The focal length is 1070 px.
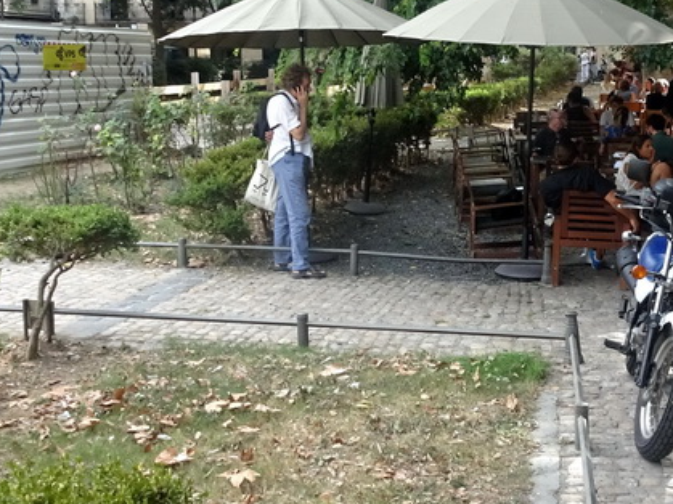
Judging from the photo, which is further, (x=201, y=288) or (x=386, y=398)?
(x=201, y=288)

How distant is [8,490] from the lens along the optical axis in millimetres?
3012

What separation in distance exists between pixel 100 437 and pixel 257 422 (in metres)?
0.77

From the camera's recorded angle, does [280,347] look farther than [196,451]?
Yes

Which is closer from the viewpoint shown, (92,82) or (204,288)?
(204,288)

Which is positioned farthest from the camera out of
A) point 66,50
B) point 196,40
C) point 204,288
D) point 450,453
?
point 66,50

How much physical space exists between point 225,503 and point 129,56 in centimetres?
1601

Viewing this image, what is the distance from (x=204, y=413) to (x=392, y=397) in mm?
1024

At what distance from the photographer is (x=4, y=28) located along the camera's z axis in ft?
54.8

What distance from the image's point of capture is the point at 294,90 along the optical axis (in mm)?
9437

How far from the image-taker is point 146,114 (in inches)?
506

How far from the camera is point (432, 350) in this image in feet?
23.3

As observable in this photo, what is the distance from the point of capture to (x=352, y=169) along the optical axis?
43.2 ft

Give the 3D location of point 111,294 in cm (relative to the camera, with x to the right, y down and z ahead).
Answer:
(-173, 31, 890)

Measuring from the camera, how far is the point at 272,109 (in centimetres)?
935

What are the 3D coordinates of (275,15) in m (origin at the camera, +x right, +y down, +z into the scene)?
(-0.54, -2.13, 9.69)

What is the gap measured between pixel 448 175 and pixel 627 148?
375 cm

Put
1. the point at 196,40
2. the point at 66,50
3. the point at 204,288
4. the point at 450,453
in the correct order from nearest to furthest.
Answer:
1. the point at 450,453
2. the point at 204,288
3. the point at 196,40
4. the point at 66,50

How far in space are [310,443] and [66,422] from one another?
1.30 m

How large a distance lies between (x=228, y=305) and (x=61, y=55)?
1070 cm

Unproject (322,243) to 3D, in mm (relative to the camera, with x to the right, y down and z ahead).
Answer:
(-125, -98, 10916)

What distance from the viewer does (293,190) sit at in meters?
9.36

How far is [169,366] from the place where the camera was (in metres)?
6.77
